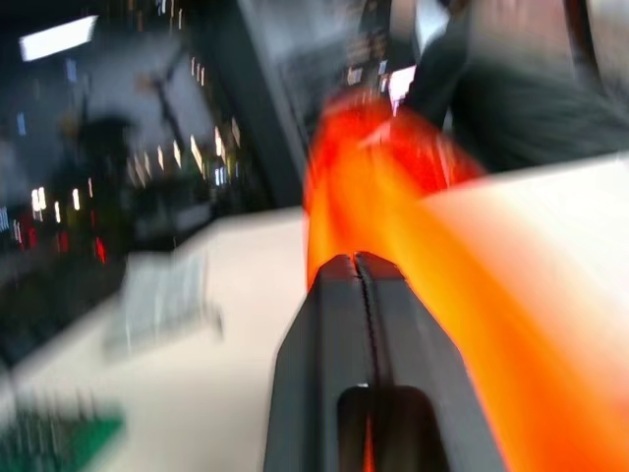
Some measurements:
the depth at pixel column 166, row 325? 18.5 inches
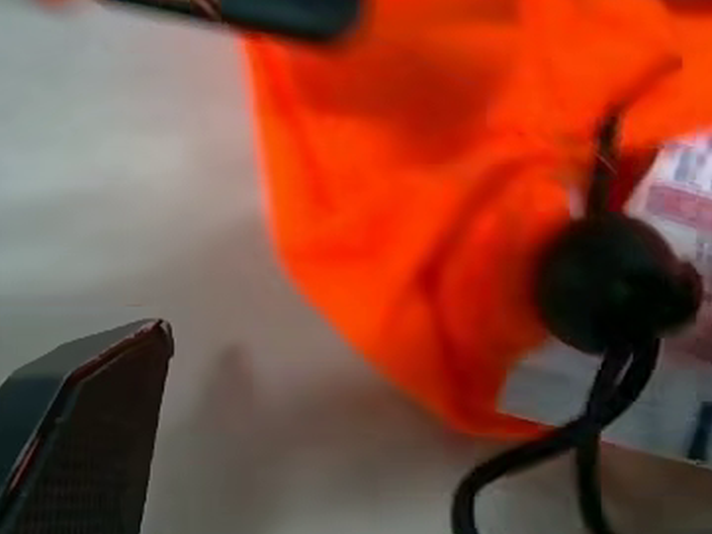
the depth at pixel column 663, row 133? 4.4 inches
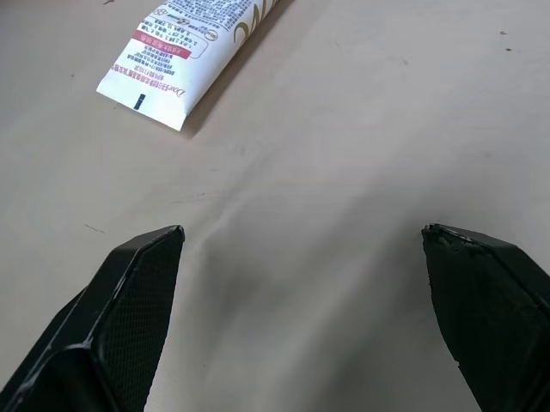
the depth at pixel column 288, row 379? 3.8 inches
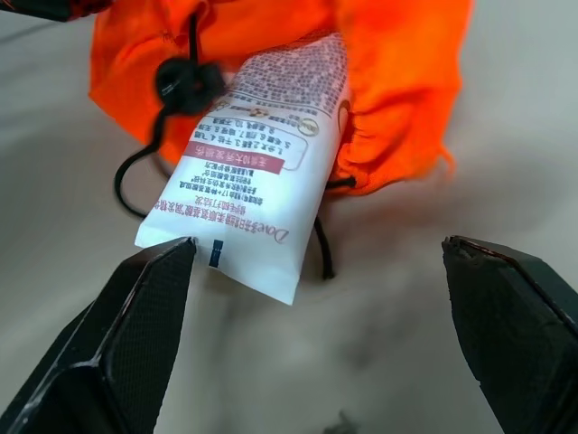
the depth at pixel column 377, row 155? 5.1 inches
